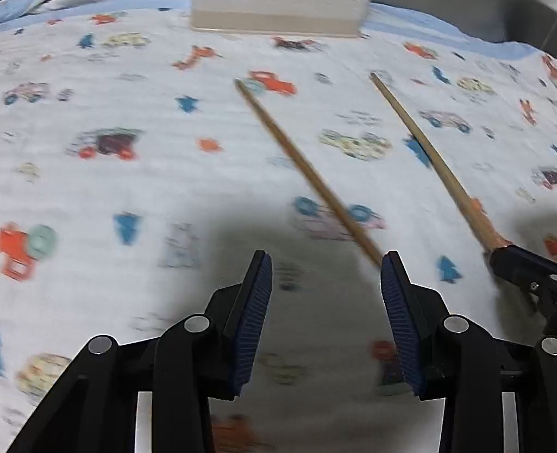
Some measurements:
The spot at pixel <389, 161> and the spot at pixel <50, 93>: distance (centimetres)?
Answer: 27.6 cm
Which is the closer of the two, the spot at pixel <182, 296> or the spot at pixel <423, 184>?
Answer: The spot at pixel <182, 296>
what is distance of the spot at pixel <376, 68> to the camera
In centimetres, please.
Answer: 29.0 cm
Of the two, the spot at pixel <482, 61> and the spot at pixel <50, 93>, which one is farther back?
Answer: The spot at pixel <482, 61>
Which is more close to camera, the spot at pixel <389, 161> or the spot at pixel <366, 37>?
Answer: The spot at pixel <389, 161>
